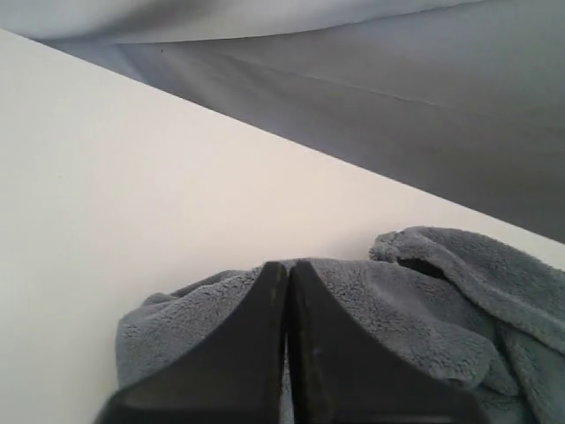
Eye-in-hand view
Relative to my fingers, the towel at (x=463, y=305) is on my right.
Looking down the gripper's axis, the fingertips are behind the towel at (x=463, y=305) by 141 millimetres.
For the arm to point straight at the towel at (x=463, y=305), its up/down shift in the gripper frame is 94 millimetres down.
